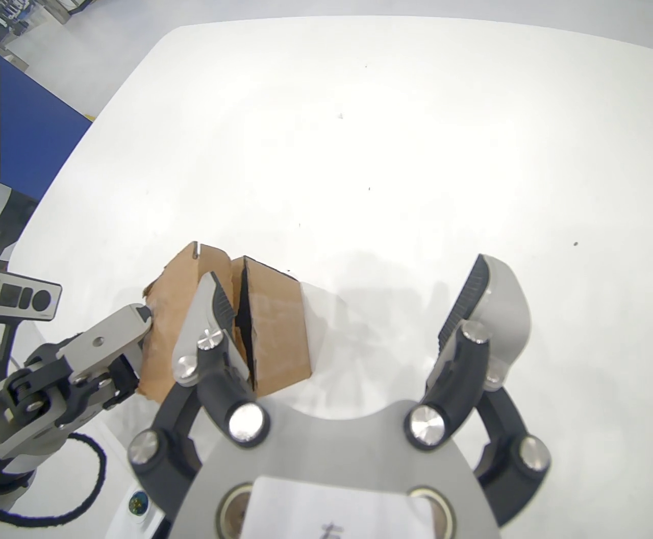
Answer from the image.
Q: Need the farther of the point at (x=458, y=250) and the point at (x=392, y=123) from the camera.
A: I think the point at (x=392, y=123).
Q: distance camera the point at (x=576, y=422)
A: I'd say 14.7 centimeters.
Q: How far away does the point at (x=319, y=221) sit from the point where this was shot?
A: Depth: 24.0 centimeters.
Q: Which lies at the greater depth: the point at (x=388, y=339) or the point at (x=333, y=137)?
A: The point at (x=333, y=137) is the more distant one.
